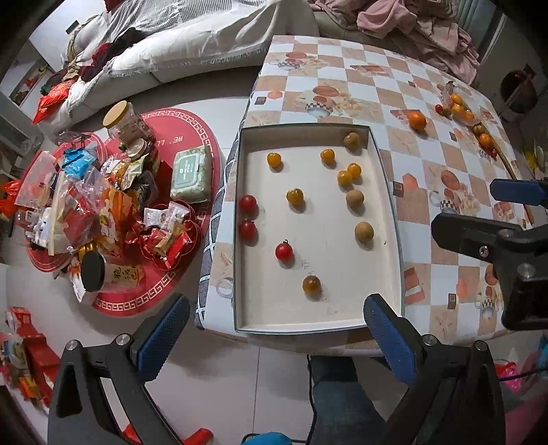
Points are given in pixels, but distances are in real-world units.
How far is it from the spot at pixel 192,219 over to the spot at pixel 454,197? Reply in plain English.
The Euclidean distance from the spot at pixel 192,219 to the spot at pixel 454,197 measures 0.553 meters.

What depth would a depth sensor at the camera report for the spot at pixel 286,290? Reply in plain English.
Measured from the camera, the spot at pixel 286,290 is 0.262 meters away.

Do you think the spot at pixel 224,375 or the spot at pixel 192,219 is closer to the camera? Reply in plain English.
In this photo, of the spot at pixel 224,375 and the spot at pixel 192,219, the one closer to the camera is the spot at pixel 192,219.

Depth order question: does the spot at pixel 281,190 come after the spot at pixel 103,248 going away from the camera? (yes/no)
no

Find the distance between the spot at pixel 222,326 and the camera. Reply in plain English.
Measured from the camera, the spot at pixel 222,326 is 0.263 meters away.

